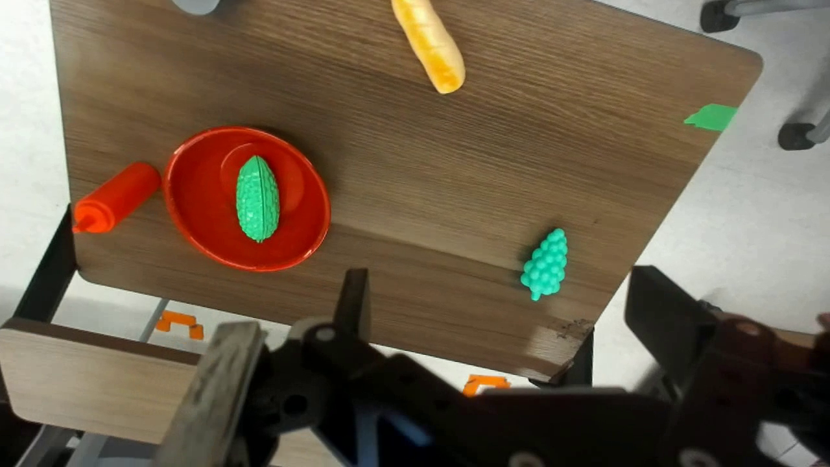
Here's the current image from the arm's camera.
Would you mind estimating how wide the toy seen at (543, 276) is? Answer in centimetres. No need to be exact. Approximately 4 centimetres
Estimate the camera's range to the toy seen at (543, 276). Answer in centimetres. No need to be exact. Approximately 51 centimetres
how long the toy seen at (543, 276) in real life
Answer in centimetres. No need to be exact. Approximately 8 centimetres
